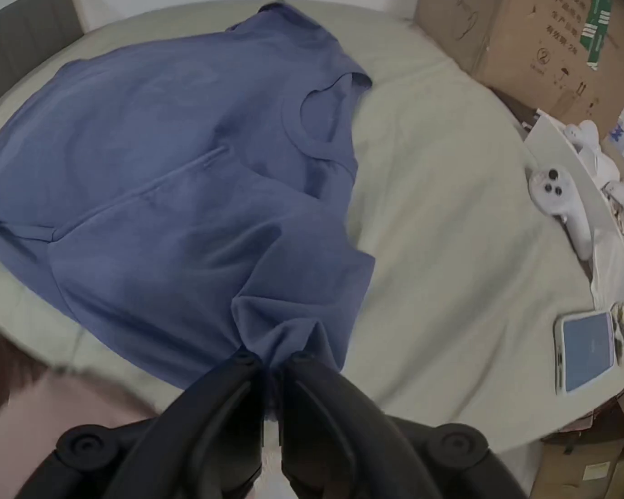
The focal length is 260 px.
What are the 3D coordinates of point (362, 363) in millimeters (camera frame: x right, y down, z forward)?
(30, 65, 138)

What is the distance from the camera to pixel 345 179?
0.645 ft

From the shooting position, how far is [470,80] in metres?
0.39

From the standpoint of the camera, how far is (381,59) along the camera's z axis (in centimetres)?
34.9

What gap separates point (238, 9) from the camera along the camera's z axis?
511mm

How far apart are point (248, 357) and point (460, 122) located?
0.36 m

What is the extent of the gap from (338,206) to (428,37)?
0.78m

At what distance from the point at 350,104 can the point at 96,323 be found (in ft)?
0.99

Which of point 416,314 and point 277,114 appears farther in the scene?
point 277,114

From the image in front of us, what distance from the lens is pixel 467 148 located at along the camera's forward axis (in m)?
0.26

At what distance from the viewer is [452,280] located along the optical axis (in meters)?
0.17

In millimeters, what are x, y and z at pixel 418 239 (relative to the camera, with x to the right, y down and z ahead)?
(79, -6, 183)

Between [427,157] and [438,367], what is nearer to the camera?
[438,367]

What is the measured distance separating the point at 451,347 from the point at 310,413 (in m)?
0.12

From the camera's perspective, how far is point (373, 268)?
0.16m

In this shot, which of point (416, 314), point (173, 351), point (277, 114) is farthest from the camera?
point (277, 114)

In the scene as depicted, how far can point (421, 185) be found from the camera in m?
0.21

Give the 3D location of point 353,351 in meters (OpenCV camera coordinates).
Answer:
(0.025, 0.058, 0.141)

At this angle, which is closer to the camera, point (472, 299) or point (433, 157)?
point (472, 299)

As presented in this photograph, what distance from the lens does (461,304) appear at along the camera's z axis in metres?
0.16

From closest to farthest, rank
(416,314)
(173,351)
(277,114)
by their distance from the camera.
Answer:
(173,351) < (416,314) < (277,114)

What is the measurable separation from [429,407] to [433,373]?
0.02 meters

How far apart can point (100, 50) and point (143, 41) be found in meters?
0.16
